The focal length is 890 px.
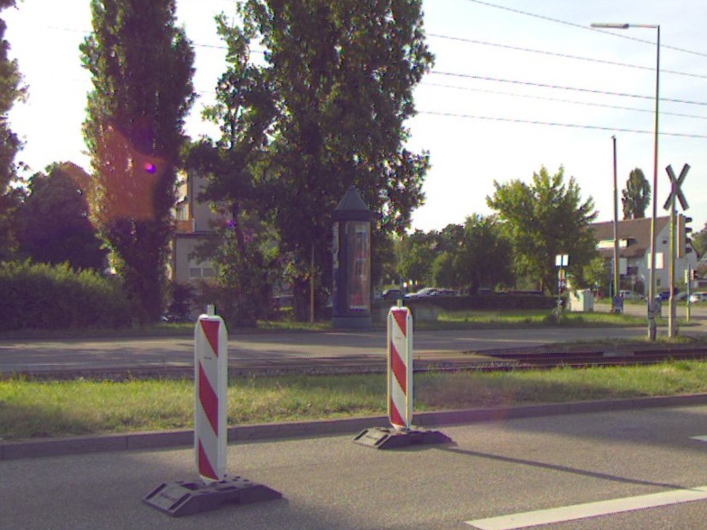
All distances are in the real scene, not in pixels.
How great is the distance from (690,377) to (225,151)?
32.9 metres

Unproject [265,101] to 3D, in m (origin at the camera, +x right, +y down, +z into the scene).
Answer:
(-3.84, -6.84, 38.56)

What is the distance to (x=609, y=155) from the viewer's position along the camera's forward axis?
2324 inches

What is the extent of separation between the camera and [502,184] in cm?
6930

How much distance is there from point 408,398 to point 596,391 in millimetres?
2669

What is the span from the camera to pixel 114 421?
25.0 feet

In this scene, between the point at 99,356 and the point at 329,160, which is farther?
the point at 329,160

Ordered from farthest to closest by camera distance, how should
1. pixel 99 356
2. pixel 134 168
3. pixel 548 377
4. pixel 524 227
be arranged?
pixel 524 227, pixel 134 168, pixel 99 356, pixel 548 377

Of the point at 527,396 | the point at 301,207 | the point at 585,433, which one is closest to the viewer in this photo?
the point at 585,433

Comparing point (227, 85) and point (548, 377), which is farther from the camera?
point (227, 85)

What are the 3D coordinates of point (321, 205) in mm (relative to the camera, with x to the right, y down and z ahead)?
(-1459, -2594, 40329)

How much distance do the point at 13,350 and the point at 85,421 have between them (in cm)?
1181

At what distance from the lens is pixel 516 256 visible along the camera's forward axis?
225ft

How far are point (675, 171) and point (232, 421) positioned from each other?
2011cm

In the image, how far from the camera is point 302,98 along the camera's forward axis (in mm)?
45748

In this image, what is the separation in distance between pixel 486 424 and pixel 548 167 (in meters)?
59.8

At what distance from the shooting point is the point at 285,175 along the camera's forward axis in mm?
40198

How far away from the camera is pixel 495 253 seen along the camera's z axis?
61.3m

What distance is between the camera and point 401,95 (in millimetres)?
42077

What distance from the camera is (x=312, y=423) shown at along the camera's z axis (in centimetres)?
832

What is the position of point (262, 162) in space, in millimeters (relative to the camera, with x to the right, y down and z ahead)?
(-5110, -5510, 49281)

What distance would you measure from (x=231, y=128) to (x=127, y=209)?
6785 millimetres

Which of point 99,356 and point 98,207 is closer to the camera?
point 99,356
